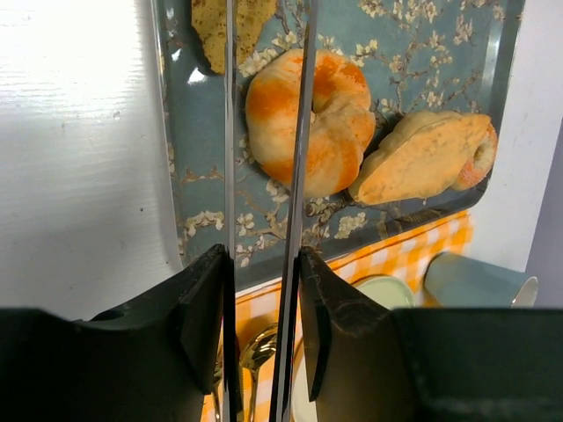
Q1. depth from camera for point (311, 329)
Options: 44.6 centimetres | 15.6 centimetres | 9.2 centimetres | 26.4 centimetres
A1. 9.2 centimetres

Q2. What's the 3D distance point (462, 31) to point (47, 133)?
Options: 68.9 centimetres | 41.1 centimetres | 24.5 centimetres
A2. 41.1 centimetres

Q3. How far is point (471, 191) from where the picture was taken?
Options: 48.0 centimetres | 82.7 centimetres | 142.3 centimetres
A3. 48.0 centimetres

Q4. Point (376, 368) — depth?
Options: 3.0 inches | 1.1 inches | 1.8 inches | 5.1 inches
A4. 1.8 inches

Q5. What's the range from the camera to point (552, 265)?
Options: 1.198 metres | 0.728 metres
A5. 0.728 metres

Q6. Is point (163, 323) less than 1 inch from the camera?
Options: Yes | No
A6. No

